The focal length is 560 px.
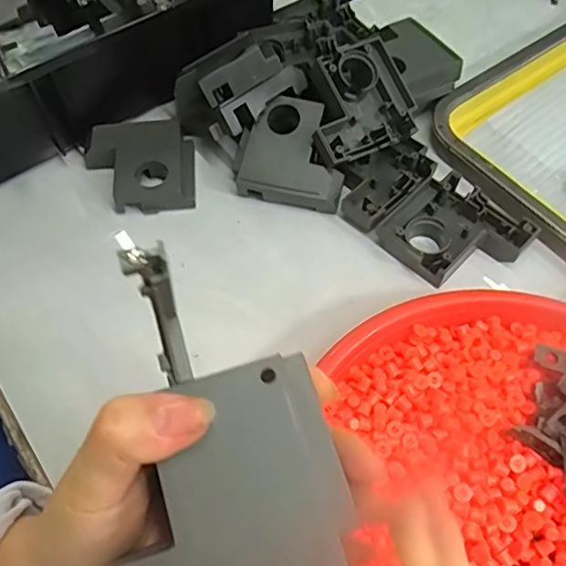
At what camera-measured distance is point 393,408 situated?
309mm

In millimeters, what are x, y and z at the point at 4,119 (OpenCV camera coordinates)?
(-190, -112, 380)

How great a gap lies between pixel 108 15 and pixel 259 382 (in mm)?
317

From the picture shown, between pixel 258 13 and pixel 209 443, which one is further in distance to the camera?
pixel 258 13

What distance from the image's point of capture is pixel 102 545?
0.594ft

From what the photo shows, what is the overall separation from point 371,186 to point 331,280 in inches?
3.42

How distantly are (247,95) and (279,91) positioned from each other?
2.6 centimetres

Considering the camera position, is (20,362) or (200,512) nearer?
(200,512)

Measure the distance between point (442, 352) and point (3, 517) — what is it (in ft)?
0.790

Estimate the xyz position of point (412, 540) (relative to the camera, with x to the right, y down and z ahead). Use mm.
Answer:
(38, 76, 164)

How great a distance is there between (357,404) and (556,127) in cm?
29.3

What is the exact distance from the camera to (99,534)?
0.180 metres

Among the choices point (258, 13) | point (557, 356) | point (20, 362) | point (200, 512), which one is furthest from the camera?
point (258, 13)

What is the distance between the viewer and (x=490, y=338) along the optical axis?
33.4cm

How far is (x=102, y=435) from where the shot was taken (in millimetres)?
164

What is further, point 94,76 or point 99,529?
point 94,76

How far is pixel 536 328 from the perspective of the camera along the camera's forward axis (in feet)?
1.112

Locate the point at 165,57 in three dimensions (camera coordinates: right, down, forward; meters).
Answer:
(-0.100, -0.192, 0.475)

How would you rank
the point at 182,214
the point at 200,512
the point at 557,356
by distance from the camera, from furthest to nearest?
the point at 182,214 → the point at 557,356 → the point at 200,512

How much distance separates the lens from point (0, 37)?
388mm

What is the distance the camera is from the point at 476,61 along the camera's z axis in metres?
0.493

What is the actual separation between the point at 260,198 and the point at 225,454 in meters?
0.265

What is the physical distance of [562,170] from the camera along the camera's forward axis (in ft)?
1.394
